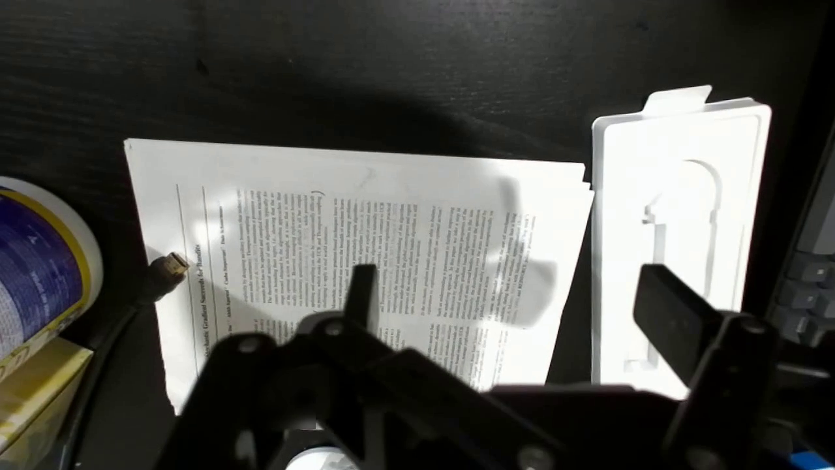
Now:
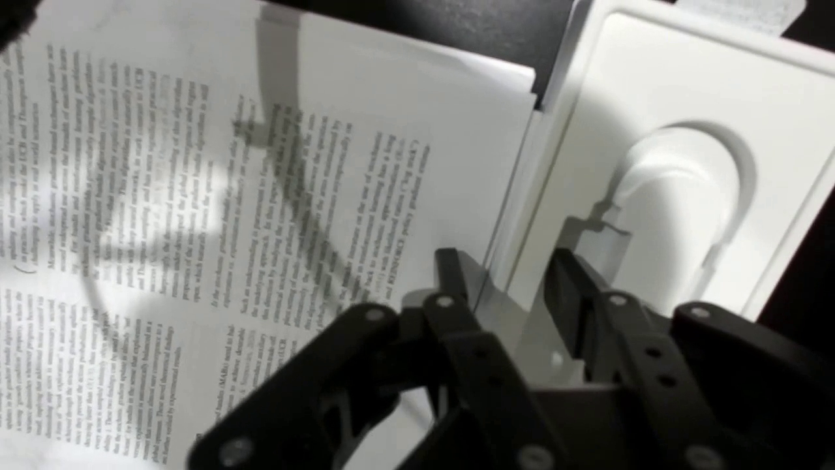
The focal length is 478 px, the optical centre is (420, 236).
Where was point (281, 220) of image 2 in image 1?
[458, 264]
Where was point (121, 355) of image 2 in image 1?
hidden
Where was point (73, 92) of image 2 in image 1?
[346, 218]
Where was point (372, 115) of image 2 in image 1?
[504, 205]
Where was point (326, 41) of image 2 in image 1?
[477, 173]
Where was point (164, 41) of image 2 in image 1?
[393, 187]
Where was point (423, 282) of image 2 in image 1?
[538, 285]
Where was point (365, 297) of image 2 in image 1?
[506, 297]
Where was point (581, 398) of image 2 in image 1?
on the gripper
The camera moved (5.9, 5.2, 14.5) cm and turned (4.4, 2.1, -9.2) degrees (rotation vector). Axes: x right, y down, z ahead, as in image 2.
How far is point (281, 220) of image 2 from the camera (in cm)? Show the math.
Same point in image 1: (458, 264)
Lens distortion: small
Without the rotation = (458, 264) rotated by (-4.4, -2.1, 9.2) degrees = (433, 305)
Disparity in x = 433 - 281 = 152 px
Pixels from centre = 433 - 420 = 13 px
Depth = (focal length * move right - pixels from centre * move ahead) / disparity = (478 * 5.9 - 13 * 14.5) / 152 = (2820.2 - 188.5) / 152 = 2631.7 / 152 = 17.3 cm
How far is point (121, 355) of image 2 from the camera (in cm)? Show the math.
Same point in image 1: hidden, so can't triangulate
Depth by eye ~ 19.6 cm
